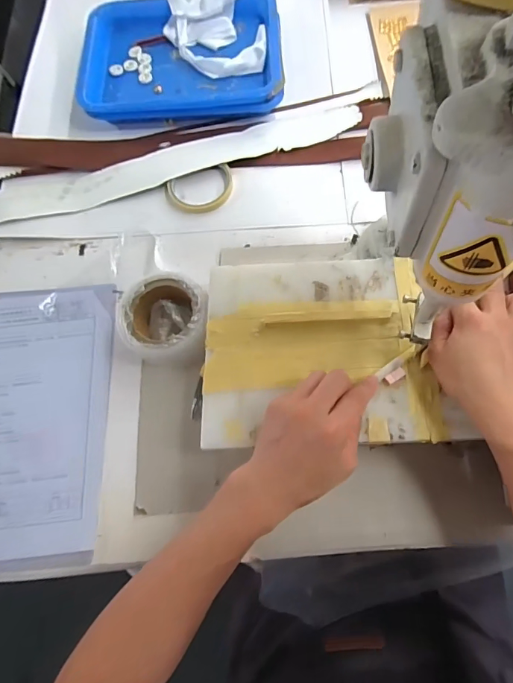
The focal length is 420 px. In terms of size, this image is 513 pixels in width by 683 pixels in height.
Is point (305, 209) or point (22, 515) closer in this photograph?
point (22, 515)

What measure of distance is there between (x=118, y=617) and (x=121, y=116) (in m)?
0.612

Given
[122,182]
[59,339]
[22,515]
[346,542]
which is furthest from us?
[122,182]

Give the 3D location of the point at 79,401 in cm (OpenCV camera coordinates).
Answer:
(-19.6, 6.8, 50.4)

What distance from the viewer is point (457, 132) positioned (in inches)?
6.60

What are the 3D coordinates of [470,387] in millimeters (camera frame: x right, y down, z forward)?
(186, 40, 338)

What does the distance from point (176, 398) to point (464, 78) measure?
400 millimetres

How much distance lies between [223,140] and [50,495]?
491mm

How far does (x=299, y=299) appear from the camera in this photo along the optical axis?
44.5 cm

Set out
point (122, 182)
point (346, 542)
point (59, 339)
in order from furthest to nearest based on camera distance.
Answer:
point (122, 182) > point (59, 339) > point (346, 542)

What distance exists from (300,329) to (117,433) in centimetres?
23.6

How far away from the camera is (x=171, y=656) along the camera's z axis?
35.9 centimetres

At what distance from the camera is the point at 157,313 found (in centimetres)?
50.8

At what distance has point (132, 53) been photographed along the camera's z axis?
0.647 m

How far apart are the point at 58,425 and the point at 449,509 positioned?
1.416 feet

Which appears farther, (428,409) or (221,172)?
(221,172)

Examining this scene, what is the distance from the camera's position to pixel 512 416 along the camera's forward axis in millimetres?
321

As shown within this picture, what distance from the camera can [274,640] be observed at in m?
0.540

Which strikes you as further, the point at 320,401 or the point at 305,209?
the point at 305,209

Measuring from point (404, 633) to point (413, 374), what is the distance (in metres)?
0.309

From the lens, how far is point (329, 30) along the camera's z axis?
2.124 feet

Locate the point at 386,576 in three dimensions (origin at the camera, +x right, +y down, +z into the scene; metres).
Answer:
(0.174, 0.311, 0.533)

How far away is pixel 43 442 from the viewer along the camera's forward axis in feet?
1.621
